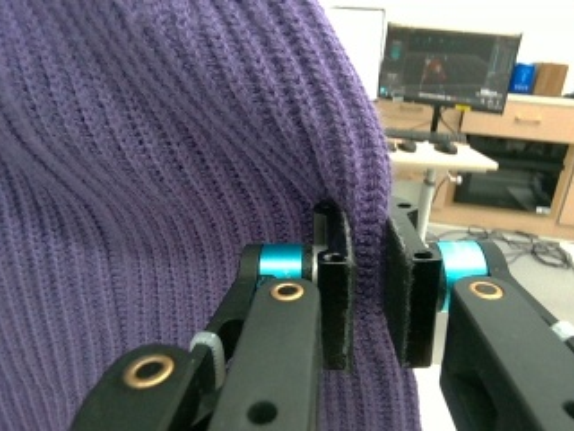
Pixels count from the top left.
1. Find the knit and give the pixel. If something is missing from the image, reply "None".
(366, 252)
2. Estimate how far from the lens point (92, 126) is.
approx. 10.2 cm
